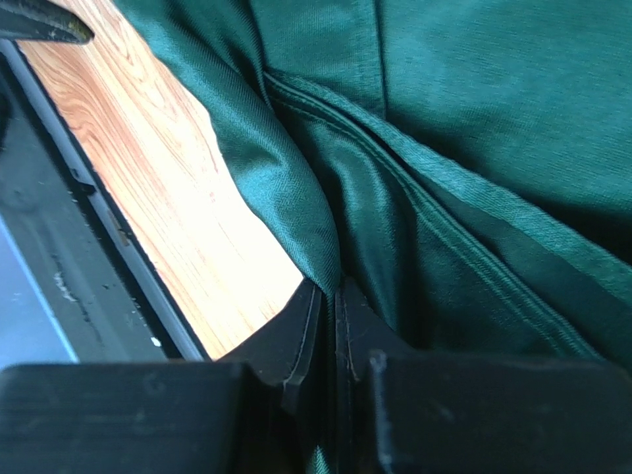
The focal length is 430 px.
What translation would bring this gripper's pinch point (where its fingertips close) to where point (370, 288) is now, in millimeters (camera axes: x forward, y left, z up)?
(-10, -14, 0)

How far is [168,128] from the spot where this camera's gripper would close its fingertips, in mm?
120

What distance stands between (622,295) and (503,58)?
0.231 feet

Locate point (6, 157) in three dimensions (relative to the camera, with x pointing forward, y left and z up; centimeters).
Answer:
(33.5, 24.2, 6.3)

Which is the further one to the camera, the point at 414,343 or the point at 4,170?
the point at 4,170

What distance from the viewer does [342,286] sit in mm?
129

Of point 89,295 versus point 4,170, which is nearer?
point 89,295

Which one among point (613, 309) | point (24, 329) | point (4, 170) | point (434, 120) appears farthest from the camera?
point (24, 329)

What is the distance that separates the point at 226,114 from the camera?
14.0 centimetres

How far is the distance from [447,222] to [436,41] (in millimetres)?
54

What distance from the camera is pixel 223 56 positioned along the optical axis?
5.80 inches

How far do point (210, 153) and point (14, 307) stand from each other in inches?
13.59

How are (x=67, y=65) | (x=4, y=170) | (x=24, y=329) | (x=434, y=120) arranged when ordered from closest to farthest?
1. (x=434, y=120)
2. (x=67, y=65)
3. (x=4, y=170)
4. (x=24, y=329)

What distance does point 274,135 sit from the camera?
140 mm

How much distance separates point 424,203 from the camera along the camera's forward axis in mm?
132

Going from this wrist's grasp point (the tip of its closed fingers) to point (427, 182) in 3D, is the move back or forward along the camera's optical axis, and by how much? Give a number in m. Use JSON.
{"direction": "back", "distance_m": 0.018}

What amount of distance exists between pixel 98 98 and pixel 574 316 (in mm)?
255

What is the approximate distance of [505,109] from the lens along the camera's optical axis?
117 mm

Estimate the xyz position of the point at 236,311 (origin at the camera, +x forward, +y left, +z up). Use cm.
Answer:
(21.1, 3.9, -3.7)

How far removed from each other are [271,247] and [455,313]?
83mm

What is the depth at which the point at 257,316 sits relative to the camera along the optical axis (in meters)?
0.203

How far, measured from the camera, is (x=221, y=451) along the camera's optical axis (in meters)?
0.032

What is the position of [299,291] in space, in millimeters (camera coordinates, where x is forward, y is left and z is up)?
(124, 5, -16)

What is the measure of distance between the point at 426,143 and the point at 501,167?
0.024 m

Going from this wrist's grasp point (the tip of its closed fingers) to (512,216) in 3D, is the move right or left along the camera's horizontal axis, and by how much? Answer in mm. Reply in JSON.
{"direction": "right", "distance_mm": 52}

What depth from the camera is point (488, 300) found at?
0.420 feet

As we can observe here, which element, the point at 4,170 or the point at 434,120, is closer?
the point at 434,120
